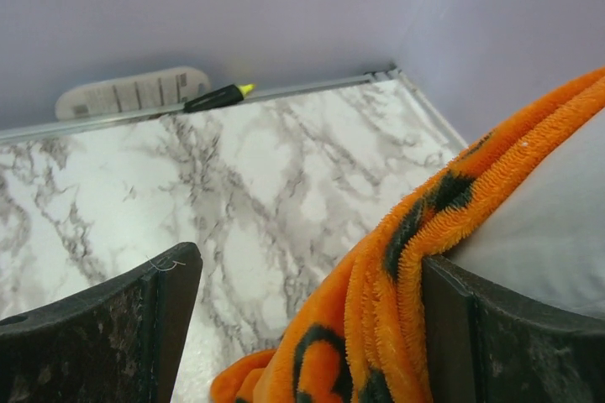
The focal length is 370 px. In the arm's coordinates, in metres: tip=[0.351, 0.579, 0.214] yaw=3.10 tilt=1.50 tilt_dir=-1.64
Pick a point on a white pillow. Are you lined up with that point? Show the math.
White pillow: at (603, 184)
Where the gripper would land if lowered straight down: (238, 357)
Offset right in the image ≈ 0.056 m
Offset up in the image ≈ -0.017 m (measured in the arm's xy plane; from this camera angle, the point appears above the landing spot)
Image right, in the arm's axes = (cos(yaw), sin(yaw)) = (cos(3.10), sin(3.10)) = (-0.999, 0.042)
Image up, in the arm's axes = (-sin(yaw), cos(yaw)) = (-0.042, -0.999)
Move = offset right * image right + offset up * image up = 0.056 * (-0.999, 0.042) + (-0.017) * (-0.042, -0.999) = (-0.055, 0.019) m
Goal = tip + move = (0.351, 0.579) + (-0.055, 0.019) = (0.296, 0.598) m
Distance to move = sqrt((-0.055)^2 + 0.019^2) = 0.058 m
Lined up (within 0.02 m)? 0.058 >= 0.02, so no
